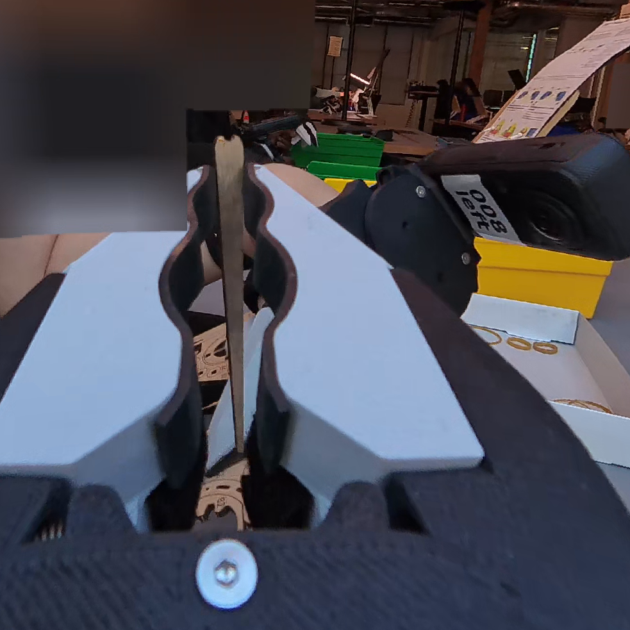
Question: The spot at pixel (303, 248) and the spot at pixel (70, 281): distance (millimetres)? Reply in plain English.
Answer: 44 millimetres

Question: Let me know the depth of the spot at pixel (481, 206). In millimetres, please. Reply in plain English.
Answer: Close to 237 millimetres.

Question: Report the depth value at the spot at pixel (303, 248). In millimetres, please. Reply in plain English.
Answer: Approximately 100 millimetres.

